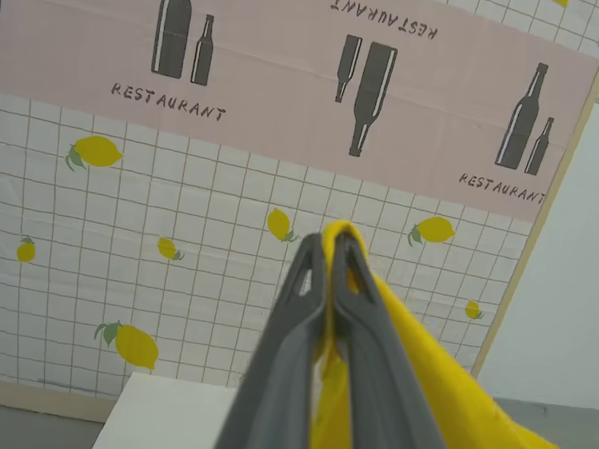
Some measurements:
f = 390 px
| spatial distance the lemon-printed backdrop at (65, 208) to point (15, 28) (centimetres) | 27.2 |
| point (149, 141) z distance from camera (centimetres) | 61.4 |
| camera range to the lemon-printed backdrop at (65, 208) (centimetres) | 63.9 |
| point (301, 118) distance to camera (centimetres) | 62.0 |
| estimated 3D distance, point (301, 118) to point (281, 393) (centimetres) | 59.2 |
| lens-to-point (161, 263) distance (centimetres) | 68.1 |
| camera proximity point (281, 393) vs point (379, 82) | point (281, 393) |
